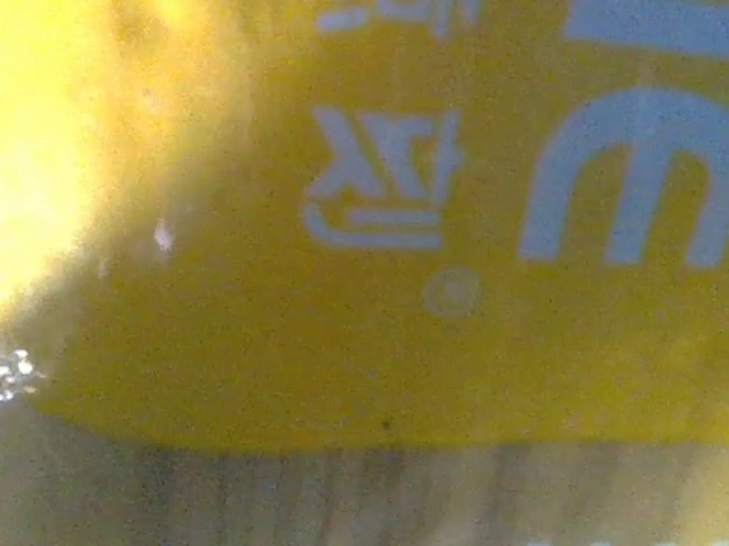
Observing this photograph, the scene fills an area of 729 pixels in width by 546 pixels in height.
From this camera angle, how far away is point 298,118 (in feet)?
0.158

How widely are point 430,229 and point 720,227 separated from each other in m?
0.022

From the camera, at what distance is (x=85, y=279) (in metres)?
0.053

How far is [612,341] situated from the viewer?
0.181ft

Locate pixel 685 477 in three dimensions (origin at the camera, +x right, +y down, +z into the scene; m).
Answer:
(0.027, 0.017, 0.061)

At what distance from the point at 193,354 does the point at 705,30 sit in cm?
4.2

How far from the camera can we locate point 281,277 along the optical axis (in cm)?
5.2

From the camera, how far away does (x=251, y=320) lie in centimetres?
5.3

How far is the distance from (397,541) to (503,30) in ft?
0.134

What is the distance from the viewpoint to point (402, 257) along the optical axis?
5.2 centimetres

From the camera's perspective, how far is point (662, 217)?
0.052 metres

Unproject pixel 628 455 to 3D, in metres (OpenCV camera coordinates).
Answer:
(0.022, 0.015, 0.060)

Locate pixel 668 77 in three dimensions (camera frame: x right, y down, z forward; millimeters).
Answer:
(21, -13, 48)

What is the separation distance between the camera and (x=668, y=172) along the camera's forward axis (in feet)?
0.165

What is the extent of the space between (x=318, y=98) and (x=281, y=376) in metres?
0.021

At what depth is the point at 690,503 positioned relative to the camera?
0.063m

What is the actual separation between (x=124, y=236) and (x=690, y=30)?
41mm
